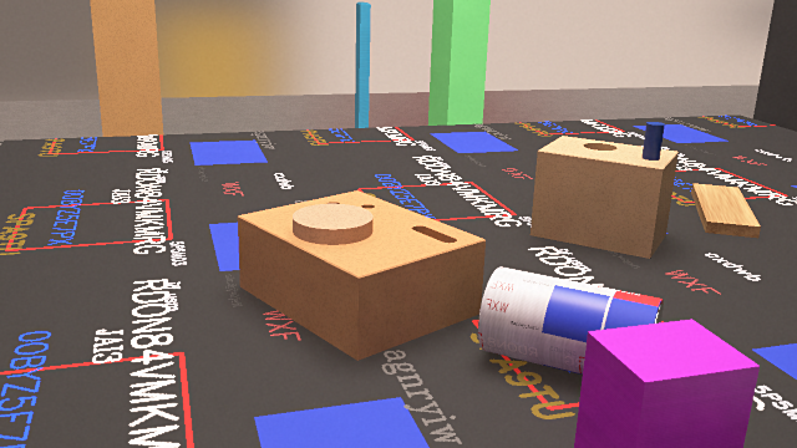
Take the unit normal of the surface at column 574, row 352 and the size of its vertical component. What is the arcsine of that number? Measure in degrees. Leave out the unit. 8
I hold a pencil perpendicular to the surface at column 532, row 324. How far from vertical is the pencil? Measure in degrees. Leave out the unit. 72
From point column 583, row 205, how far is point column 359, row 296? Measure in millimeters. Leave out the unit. 174
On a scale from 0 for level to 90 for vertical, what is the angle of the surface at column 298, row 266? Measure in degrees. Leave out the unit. 90
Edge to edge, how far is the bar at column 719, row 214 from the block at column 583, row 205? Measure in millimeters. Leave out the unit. 25
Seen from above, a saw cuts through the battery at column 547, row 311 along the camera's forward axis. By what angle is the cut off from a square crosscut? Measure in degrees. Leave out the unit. 26
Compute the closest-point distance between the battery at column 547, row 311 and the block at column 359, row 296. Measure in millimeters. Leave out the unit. 17
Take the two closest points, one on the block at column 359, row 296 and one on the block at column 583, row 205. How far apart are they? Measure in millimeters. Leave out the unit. 95
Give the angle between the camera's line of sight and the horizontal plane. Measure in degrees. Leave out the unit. 19
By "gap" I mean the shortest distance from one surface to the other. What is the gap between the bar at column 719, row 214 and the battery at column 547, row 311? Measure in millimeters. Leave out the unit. 174
